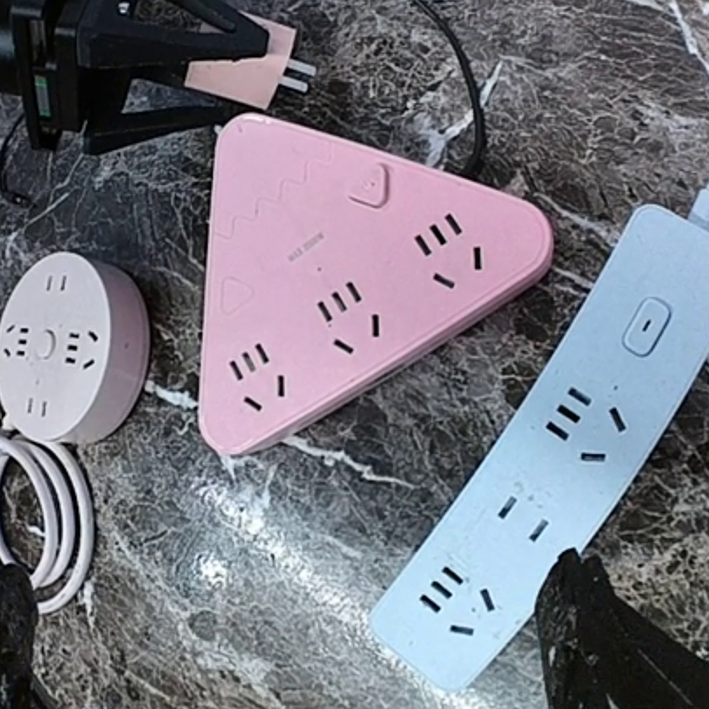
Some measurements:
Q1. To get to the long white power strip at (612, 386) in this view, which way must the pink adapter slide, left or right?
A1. Right.

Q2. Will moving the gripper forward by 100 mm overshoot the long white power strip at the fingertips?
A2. Yes.

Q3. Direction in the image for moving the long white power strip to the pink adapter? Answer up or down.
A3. Up.

